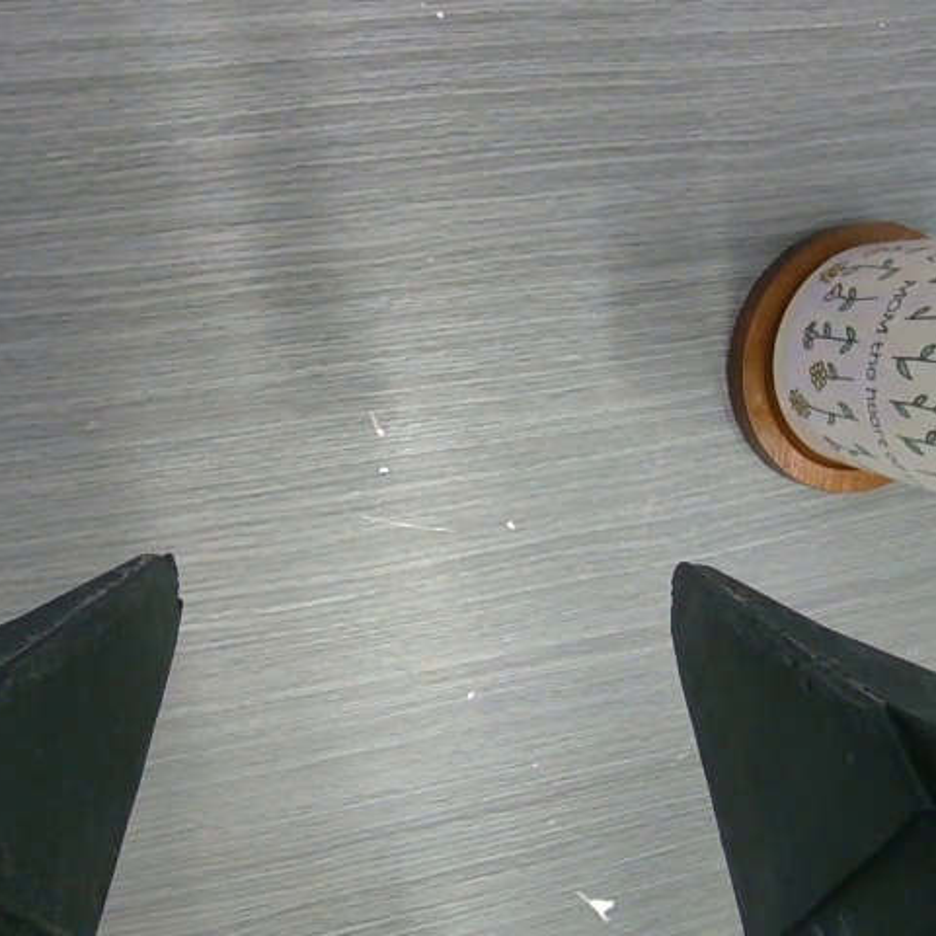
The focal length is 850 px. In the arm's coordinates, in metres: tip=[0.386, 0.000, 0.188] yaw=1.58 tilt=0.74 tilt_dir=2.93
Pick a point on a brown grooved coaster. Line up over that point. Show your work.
Brown grooved coaster: at (755, 400)
Where the gripper would land: (337, 451)
Offset right in the image ≈ 0.165 m
Offset up in the image ≈ 0.017 m
Image right, in the arm's axes = (cos(yaw), sin(yaw)) = (cos(1.58), sin(1.58)) = (-0.009, 1.000)
Image up, in the arm's axes = (-sin(yaw), cos(yaw)) = (-1.000, -0.009)
Move = offset right * image right + offset up * image up = 0.165 * (-0.009, 1.000) + 0.017 * (-1.000, -0.009) = (-0.018, 0.165) m
Target = tip + move = (0.386, 0.000) + (-0.018, 0.165) = (0.368, 0.165) m
Length of the move = sqrt((-0.018)^2 + 0.165^2) = 0.166 m
Already lined up (within 0.02 m)? 0.166 >= 0.02, so no
